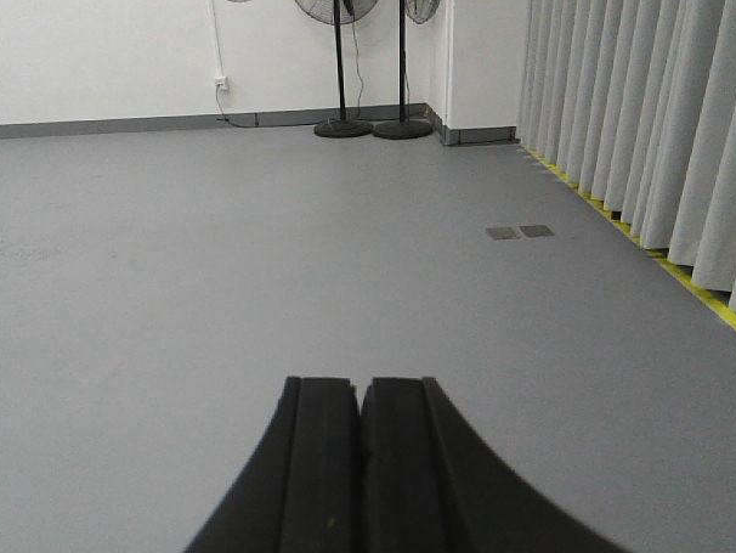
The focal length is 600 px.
Tell me the distance between the camera and the point at x=335, y=142. No need to be exact. Answer in a sentence. -> From the viewpoint of this photo, the point at x=335, y=142 is 12 feet away.
closer to camera: the point at x=371, y=345 or the point at x=661, y=425? Answer in a sentence. -> Measured from the camera, the closer of the point at x=371, y=345 and the point at x=661, y=425 is the point at x=661, y=425.
For the point at x=249, y=80 and the point at x=654, y=281, which is farther from the camera? Answer in a sentence. -> Looking at the point at x=249, y=80 and the point at x=654, y=281, the one further back is the point at x=249, y=80.
Does the gap between the lens and the point at x=664, y=127 exceed 20 feet? Reply YES or NO. -> NO.
Estimate how far the point at x=249, y=80 lies from the point at x=661, y=425 in the physical scene. No need to be exact. Answer in a sentence. -> The point at x=661, y=425 and the point at x=249, y=80 sit about 11 feet from each other.
Checking: how far is the point at x=356, y=167 from my camera right now? No need to be exact. Answer in a sentence. -> The estimated depth of the point at x=356, y=167 from the camera is 11 feet.
If you measured straight from the point at x=356, y=167 to the point at x=654, y=281 with a ruler, what would you get? No need to be exact. Answer in a sentence. -> Measured point to point, the point at x=356, y=167 and the point at x=654, y=281 are 6 feet apart.
